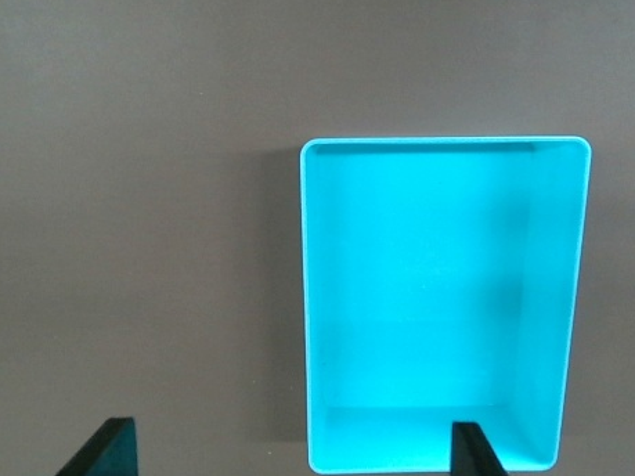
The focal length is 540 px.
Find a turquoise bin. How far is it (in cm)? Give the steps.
Pixel: (443, 242)
Edge pixels: (445, 137), (445, 471)
Apparent size = 471 - 137 = 334 px
Actual size ≈ 32.5 cm
Depth = focal length · actual size / apparent size = 540 · 32.5 / 334 = 52.5 cm
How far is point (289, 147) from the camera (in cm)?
53.7
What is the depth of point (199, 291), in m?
0.573
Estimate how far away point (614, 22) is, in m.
0.509
